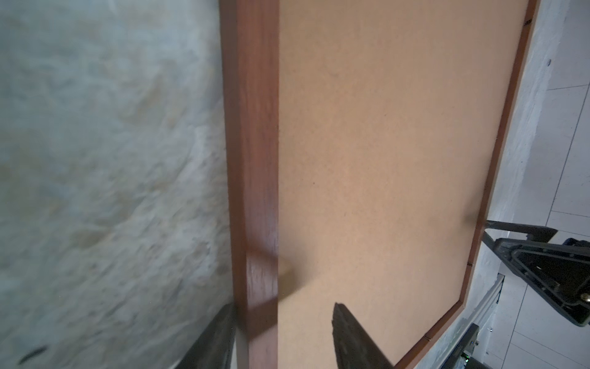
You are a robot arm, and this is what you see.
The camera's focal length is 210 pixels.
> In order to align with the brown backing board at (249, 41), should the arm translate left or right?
Left.
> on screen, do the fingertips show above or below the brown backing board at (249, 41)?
Below.
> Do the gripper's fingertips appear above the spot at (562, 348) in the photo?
Yes.
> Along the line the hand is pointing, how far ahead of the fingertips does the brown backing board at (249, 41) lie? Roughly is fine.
2 cm.
